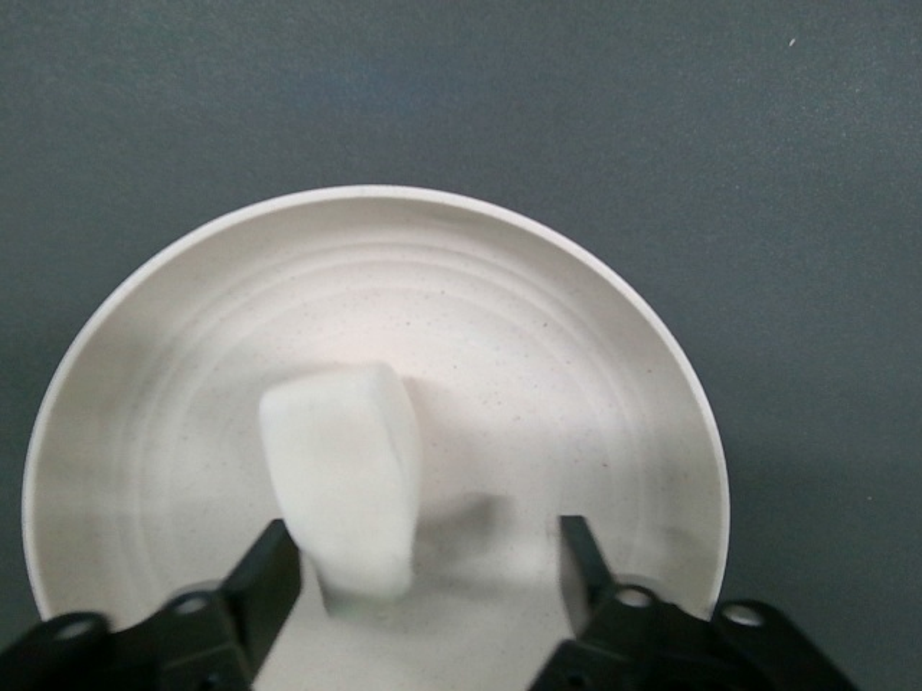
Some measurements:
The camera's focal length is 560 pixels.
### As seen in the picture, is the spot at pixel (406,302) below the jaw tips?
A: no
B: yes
A: no

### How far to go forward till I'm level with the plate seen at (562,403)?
1.5 cm

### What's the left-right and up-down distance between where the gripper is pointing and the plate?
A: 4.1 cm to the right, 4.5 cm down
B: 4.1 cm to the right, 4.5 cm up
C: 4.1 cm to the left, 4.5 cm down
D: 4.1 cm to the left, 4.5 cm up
B: 4.1 cm to the right, 4.5 cm up

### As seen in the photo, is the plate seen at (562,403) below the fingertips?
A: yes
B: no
B: no

